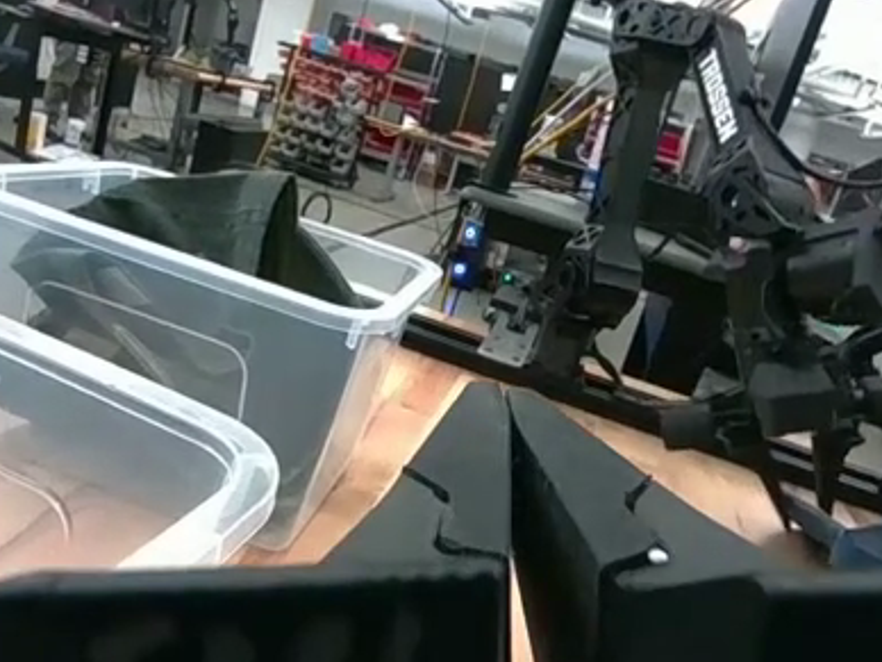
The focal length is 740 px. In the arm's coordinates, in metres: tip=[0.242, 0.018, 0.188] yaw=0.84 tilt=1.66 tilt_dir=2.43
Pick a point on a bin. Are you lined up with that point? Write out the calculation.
Bin: pixel (285, 353)
Where the gripper would land if it went straight down: below the image
Gap right in the image: about -0.069 m
Gap up in the image: about 0.271 m
Image right, in the arm's axes = (cos(yaw), sin(yaw)) = (cos(0.84), sin(0.84)) = (0.667, 0.745)
Image up, in the arm's axes = (-sin(yaw), cos(yaw)) = (-0.745, 0.667)
Move = gap right * image right + gap up * image up = -0.069 * (0.667, 0.745) + 0.271 * (-0.745, 0.667) = (-0.248, 0.129) m
Goal = tip + move = (0.242, 0.018) + (-0.248, 0.129) = (-0.006, 0.147) m
Length of the move = sqrt((-0.248)^2 + 0.129^2) = 0.280 m
Lined up (within 0.02 m)? 0.280 >= 0.02, so no
